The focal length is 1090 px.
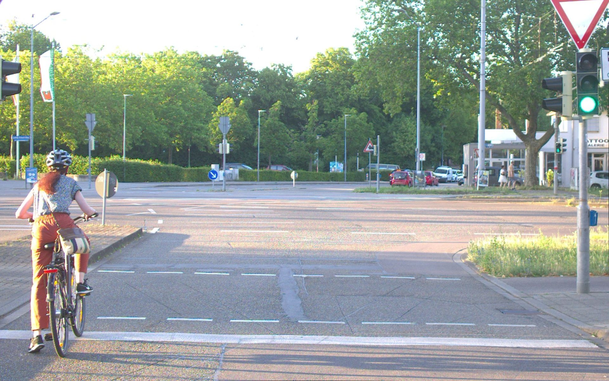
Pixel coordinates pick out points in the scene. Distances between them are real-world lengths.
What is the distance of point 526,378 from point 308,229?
17.6 meters

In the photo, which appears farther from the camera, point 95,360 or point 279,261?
point 279,261

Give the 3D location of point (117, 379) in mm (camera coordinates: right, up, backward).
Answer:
(-1369, -1423, -8059)

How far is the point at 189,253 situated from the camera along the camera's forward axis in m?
19.2

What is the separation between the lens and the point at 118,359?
352 inches

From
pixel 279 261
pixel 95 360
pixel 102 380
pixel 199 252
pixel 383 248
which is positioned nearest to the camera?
pixel 102 380

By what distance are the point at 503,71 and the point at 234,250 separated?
2222 inches

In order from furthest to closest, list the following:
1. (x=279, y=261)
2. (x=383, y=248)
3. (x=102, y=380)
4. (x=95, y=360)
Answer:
(x=383, y=248) → (x=279, y=261) → (x=95, y=360) → (x=102, y=380)

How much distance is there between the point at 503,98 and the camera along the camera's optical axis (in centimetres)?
6949

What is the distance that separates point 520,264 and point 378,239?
700 centimetres

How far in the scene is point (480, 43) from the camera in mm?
64016

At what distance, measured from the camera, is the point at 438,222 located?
28732 millimetres

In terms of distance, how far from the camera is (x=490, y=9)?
65711mm

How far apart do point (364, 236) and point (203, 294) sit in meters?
11.1

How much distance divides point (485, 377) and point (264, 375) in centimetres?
173

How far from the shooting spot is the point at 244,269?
1654 centimetres

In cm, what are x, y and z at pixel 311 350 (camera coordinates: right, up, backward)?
(8, -143, -957)

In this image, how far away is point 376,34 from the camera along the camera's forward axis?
2720 inches

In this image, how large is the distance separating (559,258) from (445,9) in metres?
47.7

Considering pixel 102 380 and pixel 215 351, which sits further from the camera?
pixel 215 351

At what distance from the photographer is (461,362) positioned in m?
9.09

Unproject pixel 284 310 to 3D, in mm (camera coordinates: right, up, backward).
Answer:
(-206, -1392, -12277)

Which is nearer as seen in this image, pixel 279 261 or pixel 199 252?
pixel 279 261
